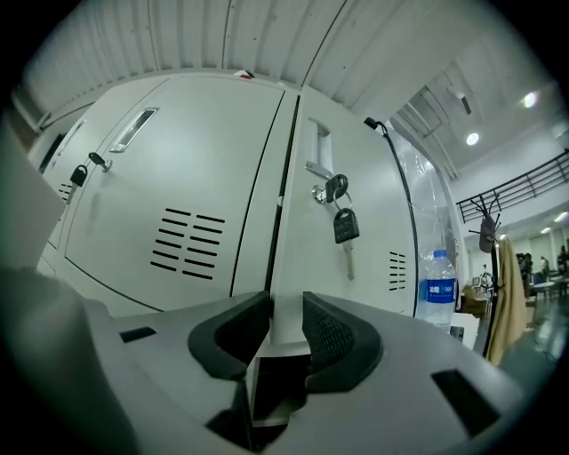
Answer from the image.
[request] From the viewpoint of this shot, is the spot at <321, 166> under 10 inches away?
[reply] yes
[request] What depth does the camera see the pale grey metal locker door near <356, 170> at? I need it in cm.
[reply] 17.8 centimetres
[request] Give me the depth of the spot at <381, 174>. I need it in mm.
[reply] 211 millimetres
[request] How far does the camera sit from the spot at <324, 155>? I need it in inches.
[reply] 6.1 inches
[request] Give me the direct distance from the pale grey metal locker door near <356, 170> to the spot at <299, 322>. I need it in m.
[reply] 0.206 metres
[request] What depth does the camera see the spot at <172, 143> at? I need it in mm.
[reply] 126 millimetres
